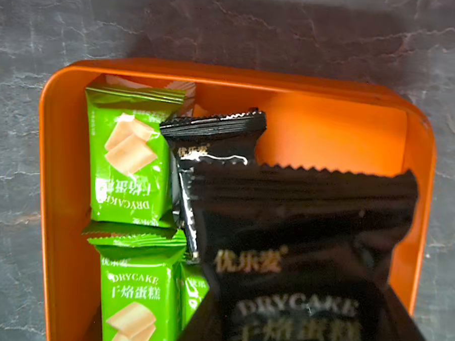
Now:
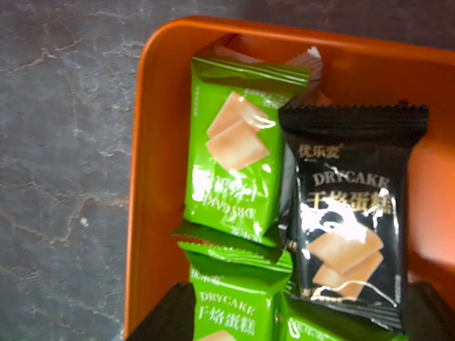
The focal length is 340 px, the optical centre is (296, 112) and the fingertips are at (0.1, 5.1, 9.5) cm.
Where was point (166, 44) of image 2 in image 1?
[62, 84]
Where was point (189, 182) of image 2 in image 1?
[93, 189]
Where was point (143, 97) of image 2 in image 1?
[44, 128]
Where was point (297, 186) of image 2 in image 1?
[180, 179]
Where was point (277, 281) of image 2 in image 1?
[174, 254]
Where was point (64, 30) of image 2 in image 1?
out of view
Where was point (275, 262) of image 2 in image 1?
[171, 238]
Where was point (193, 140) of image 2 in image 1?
[93, 154]
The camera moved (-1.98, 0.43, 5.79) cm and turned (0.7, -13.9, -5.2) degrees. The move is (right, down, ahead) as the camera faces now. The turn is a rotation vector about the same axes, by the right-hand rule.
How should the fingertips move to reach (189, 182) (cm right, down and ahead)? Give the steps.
In image 1: (93, 189)
Lens distortion: small, but non-square pixels can throw off triangulation
Depth ≈ 15.7 cm
Right of the camera ≈ -4.9 cm
Down from the camera ≈ 3.0 cm
From the fingertips = (right, down, depth) − fingertips = (-4.9, 3.0, 15.7) − (0.1, 5.1, 9.5) = (-5.0, -2.1, 6.2) cm
Between the fingers? no
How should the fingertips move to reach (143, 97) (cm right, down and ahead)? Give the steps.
In image 1: (44, 128)
Lens distortion: small, but non-square pixels can throw off triangulation
Depth ≈ 13.1 cm
Right of the camera = (x − centre x) × depth / focal length = (143 − 296) × 13.1 / 340 = -5.9 cm
Down from the camera = (y − centre y) × depth / focal length = (97 − 112) × 13.1 / 340 = -0.6 cm
From the fingertips = (right, down, depth) − fingertips = (-5.9, -0.6, 13.1) − (0.1, 5.1, 9.5) = (-6.0, -5.7, 3.6) cm
Between the fingers? no
